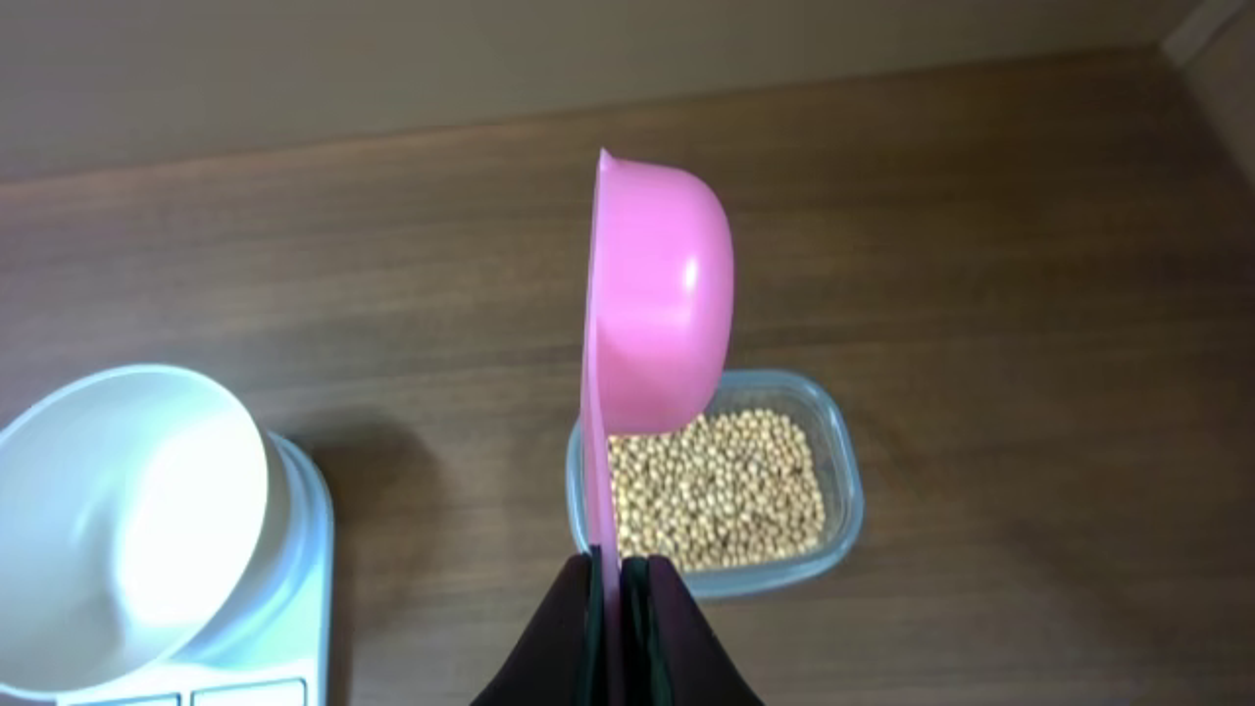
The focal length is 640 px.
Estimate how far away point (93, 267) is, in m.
0.511
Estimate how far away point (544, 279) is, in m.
0.490
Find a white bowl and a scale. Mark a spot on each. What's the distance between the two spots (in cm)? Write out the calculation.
White bowl: pixel (138, 493), depth ≈ 39.0 cm
Scale: pixel (250, 663), depth ≈ 36.8 cm
Gap across the image ≈ 12.6 cm
Depth gap = 39.0 - 36.8 = 2.2 cm
Straight-line distance = √(gap across the image² + depth gap²) = √(12.6² + 2.2²) = 12.8 cm
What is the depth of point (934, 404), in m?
0.438
